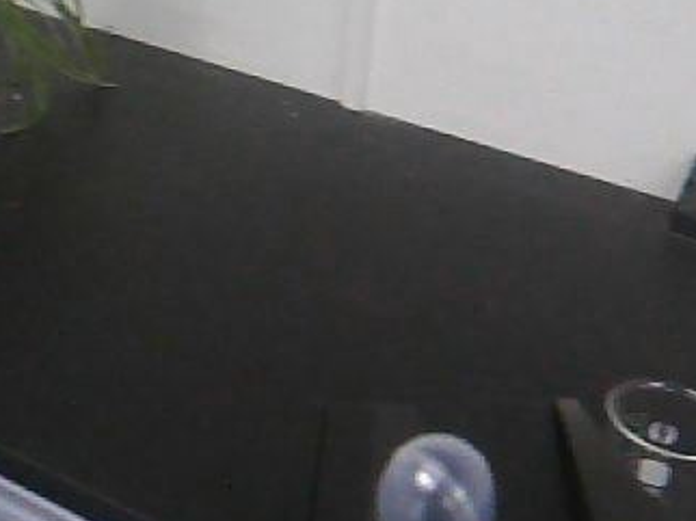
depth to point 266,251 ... 96 cm
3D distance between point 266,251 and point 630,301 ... 33 cm
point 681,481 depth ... 58 cm
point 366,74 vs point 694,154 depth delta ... 18 cm
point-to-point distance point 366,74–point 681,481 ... 81 cm
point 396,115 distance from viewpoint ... 130 cm
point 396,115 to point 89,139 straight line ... 37 cm
